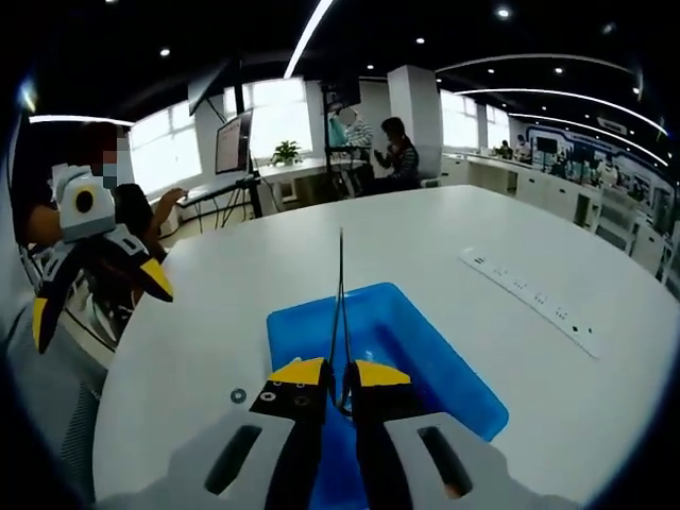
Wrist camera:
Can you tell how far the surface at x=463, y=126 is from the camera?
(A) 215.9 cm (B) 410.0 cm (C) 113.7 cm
B
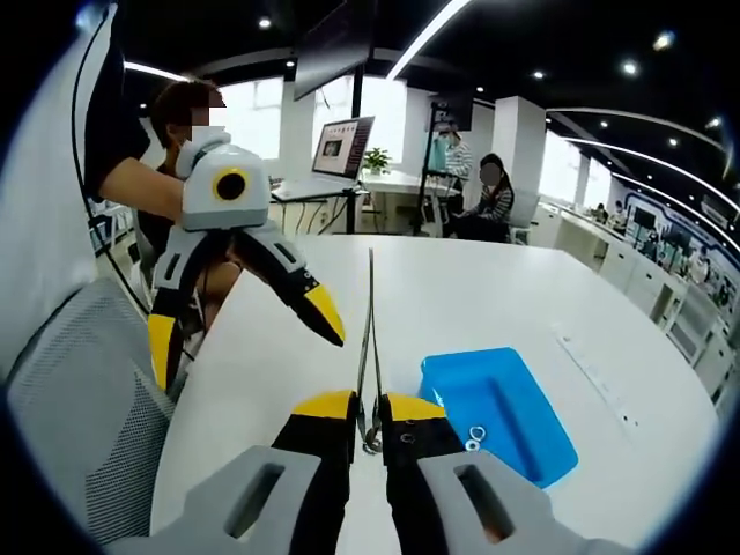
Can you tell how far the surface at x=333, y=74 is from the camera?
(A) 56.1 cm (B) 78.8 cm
A
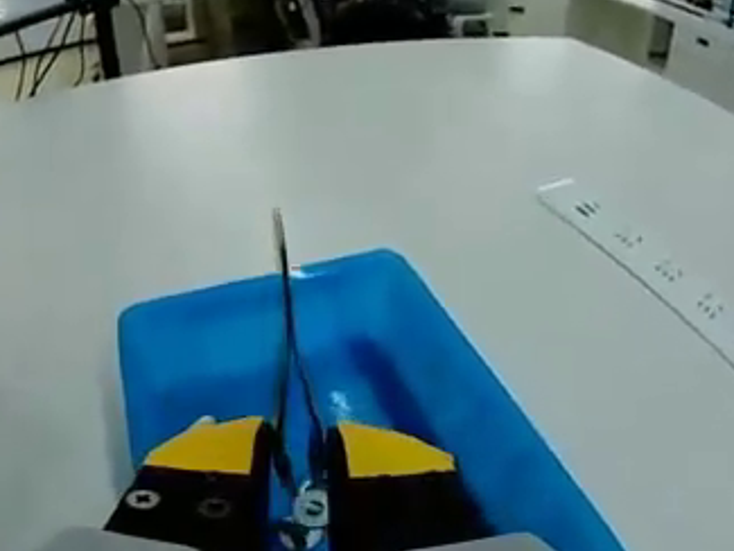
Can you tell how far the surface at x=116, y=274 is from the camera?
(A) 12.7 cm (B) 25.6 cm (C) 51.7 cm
B
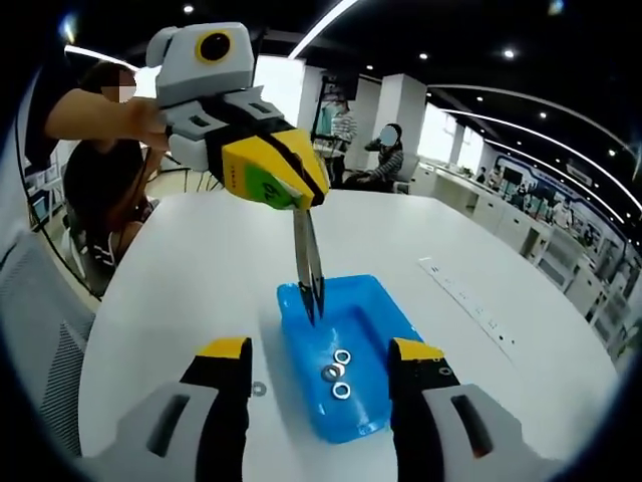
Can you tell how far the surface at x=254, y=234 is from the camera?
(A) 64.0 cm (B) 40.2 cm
B
